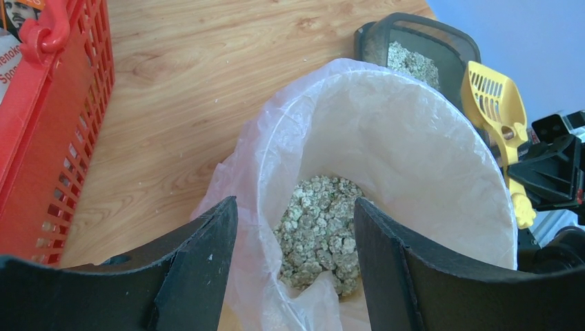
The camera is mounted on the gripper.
what's the side-to-side gap from the fingers to the liner at (414, 158)
(Unit: inches) Format: JSON Positive means right.
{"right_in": 5.1}
Does the TCP fall short of the liner at (414, 158) after 10 inches along its heading? Format: JSON
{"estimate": false}
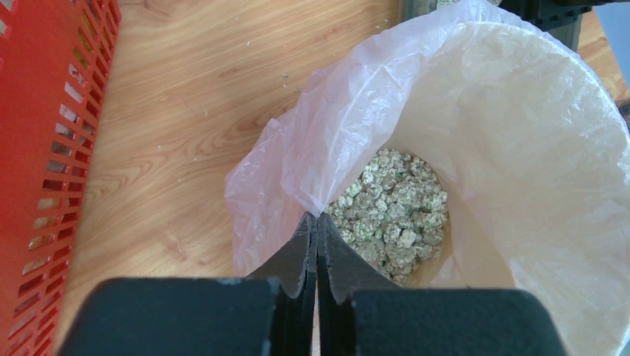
what's the side-to-side gap from the fingers to the bag at (357, 119)
(Unit: inches) Format: JSON Positive means right.
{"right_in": 0.7}
Does the TCP fall short of the bag at (357, 119) after 2 inches along its heading? Format: JSON
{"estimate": false}
